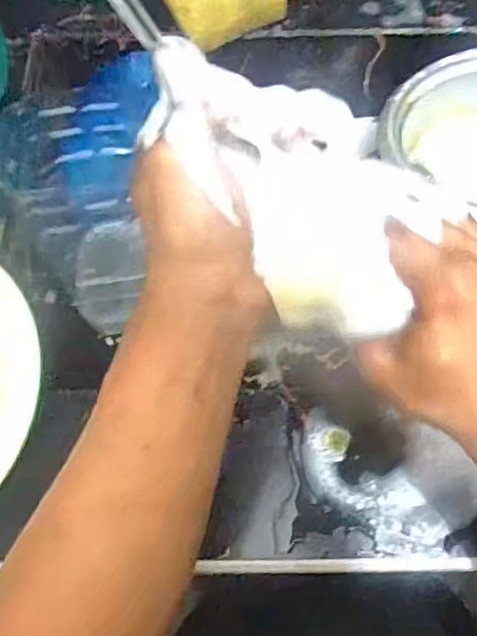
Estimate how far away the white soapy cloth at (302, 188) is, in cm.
25.2
